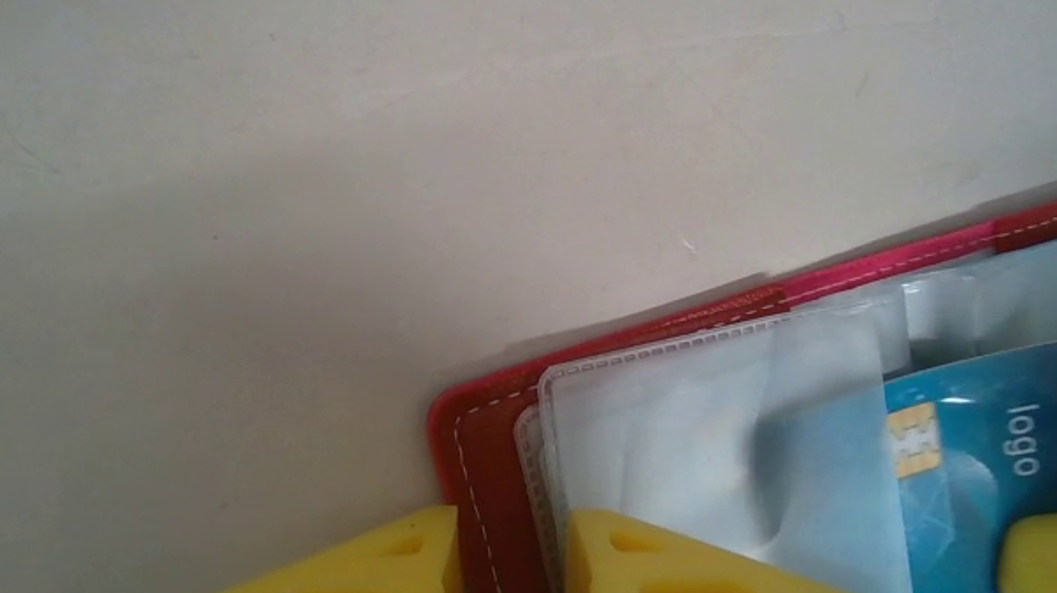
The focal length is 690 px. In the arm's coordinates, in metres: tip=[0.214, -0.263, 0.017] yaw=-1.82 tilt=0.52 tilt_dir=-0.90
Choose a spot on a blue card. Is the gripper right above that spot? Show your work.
Blue card: pixel (980, 425)
Where the gripper would land: (515, 538)
Error right in the image ≈ 0.072 m
Error up in the image ≈ 0.012 m
Image right, in the arm's axes = (cos(yaw), sin(yaw)) = (cos(-1.82), sin(-1.82)) = (-0.247, -0.969)
Image up, in the arm's axes = (-sin(yaw), cos(yaw)) = (0.969, -0.247)
Move = error right × image right + error up × image up = 0.072 × (-0.247, -0.969) + 0.012 × (0.969, -0.247) = (-0.006, -0.073) m
New position = tip + move = (0.214, -0.263) + (-0.006, -0.073) = (0.208, -0.336) m
Length of the move = √((-0.006)² + (-0.073)²) = 0.073 m
Lined up (within 0.02 m)? 0.073 ≥ 0.02, so no
